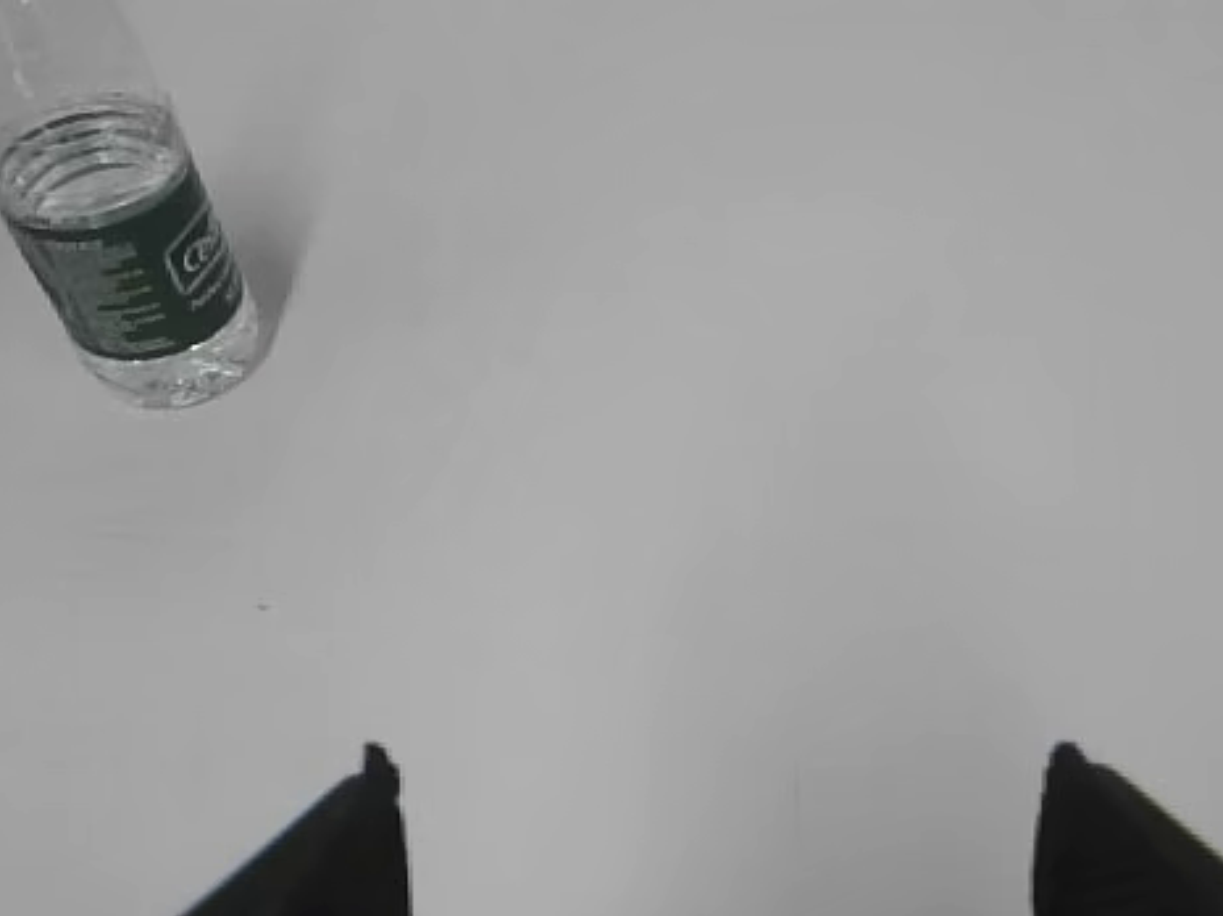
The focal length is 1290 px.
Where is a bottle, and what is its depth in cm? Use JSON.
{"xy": [64, 125], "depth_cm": 37.2}
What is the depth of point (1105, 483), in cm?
43.4
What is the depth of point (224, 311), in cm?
43.2
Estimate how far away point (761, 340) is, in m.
0.472
